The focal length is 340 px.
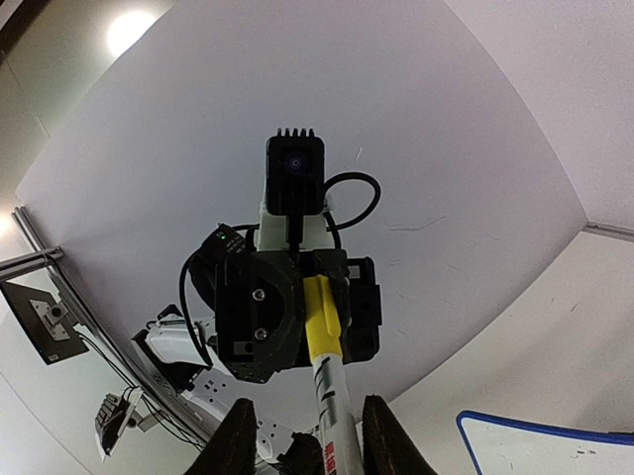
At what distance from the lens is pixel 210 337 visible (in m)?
0.359

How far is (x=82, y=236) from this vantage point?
2.202 feet

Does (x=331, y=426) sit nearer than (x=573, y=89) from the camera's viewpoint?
Yes

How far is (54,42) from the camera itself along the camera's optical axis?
37.87 inches

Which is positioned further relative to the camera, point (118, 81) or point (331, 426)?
point (118, 81)

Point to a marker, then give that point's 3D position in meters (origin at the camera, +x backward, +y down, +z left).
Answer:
(332, 417), at (-0.088, 0.051, -0.006)

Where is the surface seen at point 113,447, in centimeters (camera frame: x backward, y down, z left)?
(-55.7, 45.2, 42.4)

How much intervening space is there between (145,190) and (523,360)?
0.802m

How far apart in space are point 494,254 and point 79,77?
4.779 ft

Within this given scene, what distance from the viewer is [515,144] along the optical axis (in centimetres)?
62.1

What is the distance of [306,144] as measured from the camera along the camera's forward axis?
0.678ft

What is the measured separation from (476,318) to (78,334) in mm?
963

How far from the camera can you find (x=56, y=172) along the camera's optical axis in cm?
65.0

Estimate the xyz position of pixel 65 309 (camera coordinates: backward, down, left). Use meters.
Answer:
(-0.684, 0.174, 0.602)

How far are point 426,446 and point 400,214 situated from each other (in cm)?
43.8

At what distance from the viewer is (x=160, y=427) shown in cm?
79.2

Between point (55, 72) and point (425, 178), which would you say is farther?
point (55, 72)

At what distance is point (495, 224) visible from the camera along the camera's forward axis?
645 mm
